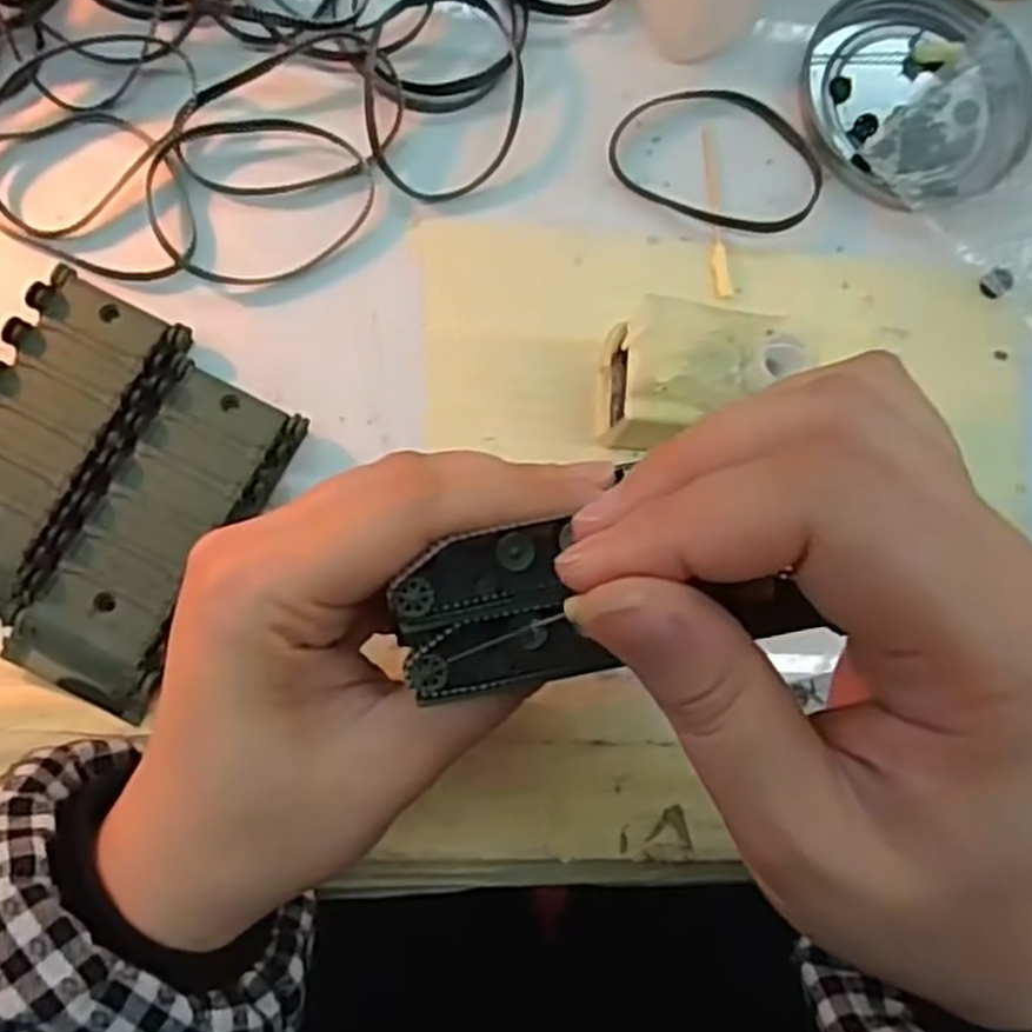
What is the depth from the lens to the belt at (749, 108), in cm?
30.8
